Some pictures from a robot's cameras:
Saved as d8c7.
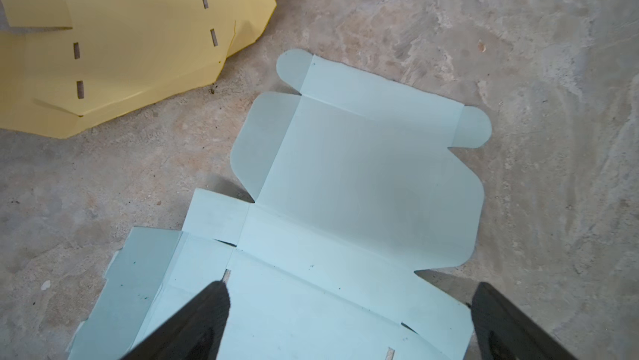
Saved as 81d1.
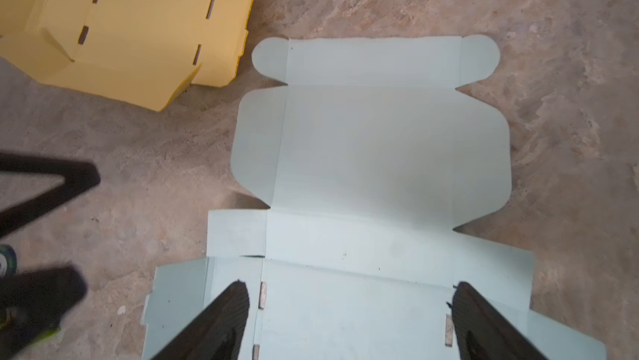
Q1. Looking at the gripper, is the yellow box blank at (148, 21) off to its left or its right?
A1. I'm going with left.

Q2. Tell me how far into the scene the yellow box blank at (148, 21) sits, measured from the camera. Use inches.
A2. That's 10 inches.

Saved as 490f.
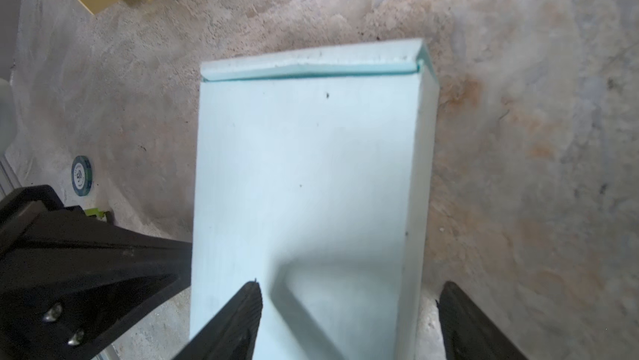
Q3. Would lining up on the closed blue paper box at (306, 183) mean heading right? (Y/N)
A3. N

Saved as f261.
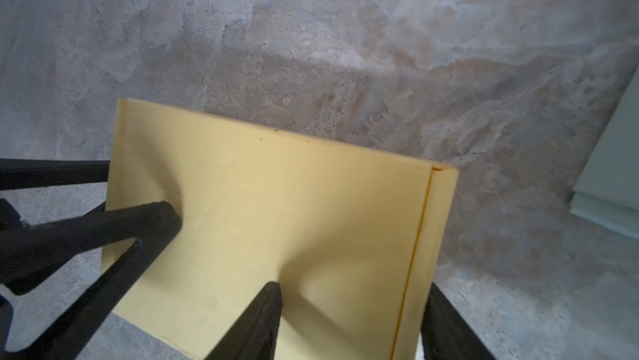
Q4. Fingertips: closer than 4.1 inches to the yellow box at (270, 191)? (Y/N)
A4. Y

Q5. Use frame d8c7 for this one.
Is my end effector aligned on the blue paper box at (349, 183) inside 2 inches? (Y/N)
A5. Y

